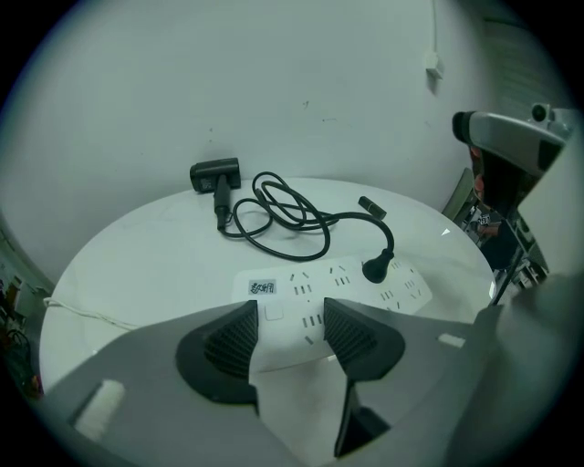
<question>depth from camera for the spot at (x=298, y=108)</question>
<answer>28.7 cm</answer>
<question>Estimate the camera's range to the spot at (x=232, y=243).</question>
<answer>20.0 cm</answer>
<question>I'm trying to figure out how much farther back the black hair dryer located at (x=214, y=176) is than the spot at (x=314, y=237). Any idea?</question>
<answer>5.6 cm</answer>
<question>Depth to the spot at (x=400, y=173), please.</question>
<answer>49.8 cm</answer>
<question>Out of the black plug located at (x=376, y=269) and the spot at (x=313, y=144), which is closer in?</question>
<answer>The black plug located at (x=376, y=269)</answer>
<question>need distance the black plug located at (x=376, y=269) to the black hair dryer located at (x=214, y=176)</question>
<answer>35.2 cm</answer>
